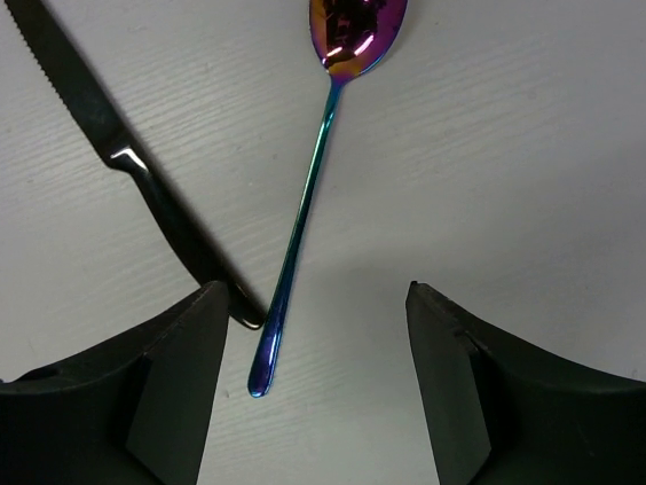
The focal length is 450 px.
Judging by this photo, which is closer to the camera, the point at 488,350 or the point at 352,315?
the point at 488,350

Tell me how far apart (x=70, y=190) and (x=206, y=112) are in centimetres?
7.7

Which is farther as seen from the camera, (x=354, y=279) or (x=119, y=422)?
(x=354, y=279)

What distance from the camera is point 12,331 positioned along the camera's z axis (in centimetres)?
22.9

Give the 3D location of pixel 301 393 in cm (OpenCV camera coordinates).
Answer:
(-1.1, 7.4, 22.4)

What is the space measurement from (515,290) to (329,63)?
13.0 cm

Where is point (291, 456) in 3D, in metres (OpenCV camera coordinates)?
(-0.016, 0.109, 0.231)

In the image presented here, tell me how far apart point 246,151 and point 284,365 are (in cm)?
10.4

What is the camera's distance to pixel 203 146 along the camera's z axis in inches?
8.05

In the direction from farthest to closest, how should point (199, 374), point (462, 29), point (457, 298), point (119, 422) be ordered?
point (457, 298)
point (462, 29)
point (199, 374)
point (119, 422)

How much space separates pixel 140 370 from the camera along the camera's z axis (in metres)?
0.081

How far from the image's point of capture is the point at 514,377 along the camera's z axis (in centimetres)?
7.2

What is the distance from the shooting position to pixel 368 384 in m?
0.221

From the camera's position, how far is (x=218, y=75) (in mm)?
198

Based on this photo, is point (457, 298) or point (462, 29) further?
point (457, 298)

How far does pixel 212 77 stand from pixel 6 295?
6.01 inches

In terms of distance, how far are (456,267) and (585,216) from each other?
0.198 ft

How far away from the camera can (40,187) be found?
21.4 centimetres

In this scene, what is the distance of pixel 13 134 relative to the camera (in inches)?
8.25

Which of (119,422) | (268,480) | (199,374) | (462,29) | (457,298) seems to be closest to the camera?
(119,422)

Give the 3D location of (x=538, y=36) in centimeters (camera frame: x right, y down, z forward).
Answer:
(9.1, -8.7, 18.7)

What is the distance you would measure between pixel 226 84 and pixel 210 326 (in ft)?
0.386

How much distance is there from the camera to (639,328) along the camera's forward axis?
0.679 feet
